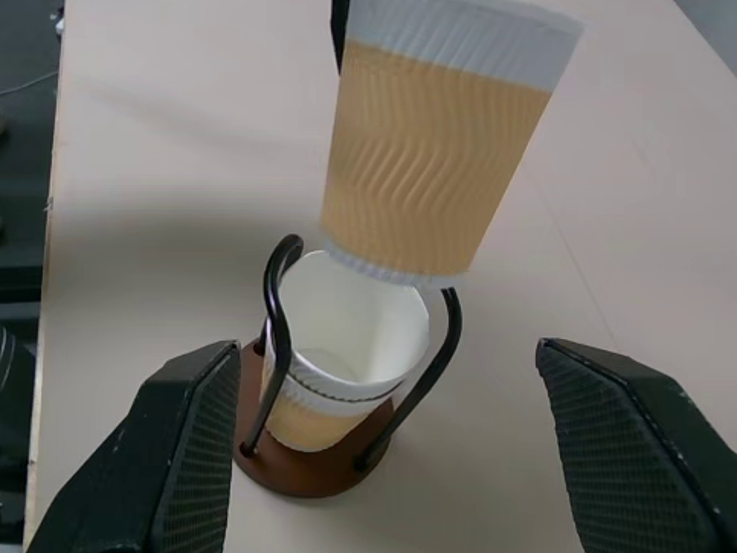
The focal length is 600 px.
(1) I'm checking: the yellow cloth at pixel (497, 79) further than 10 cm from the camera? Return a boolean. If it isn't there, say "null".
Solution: null
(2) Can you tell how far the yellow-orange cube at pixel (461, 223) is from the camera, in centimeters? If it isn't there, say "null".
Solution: null
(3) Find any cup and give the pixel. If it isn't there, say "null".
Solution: (337, 359)
